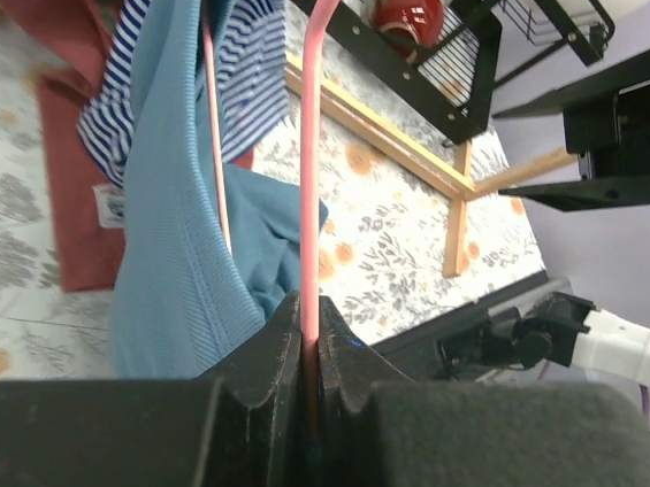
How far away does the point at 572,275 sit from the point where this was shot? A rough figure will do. roughly 84 cm
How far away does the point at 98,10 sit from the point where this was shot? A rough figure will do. roughly 36 cm
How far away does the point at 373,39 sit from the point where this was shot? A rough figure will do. roughly 60 cm
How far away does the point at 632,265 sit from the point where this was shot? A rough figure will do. roughly 76 cm
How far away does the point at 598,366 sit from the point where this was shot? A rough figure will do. roughly 53 cm
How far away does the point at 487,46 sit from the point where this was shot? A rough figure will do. roughly 82 cm
